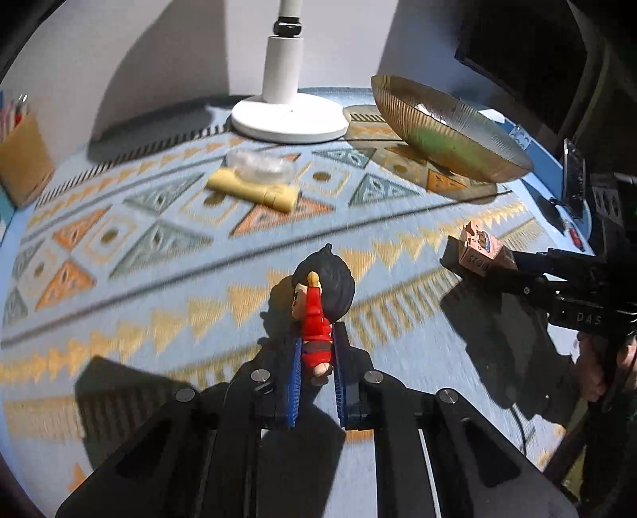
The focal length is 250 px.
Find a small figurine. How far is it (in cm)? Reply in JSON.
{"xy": [323, 285], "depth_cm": 11.2}
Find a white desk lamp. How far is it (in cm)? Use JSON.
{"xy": [286, 116], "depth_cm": 25.4}
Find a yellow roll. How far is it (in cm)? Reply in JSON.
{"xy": [279, 197], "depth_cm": 17.7}
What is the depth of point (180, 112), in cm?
26.9
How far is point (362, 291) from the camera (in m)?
0.15
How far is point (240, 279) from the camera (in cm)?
14.7
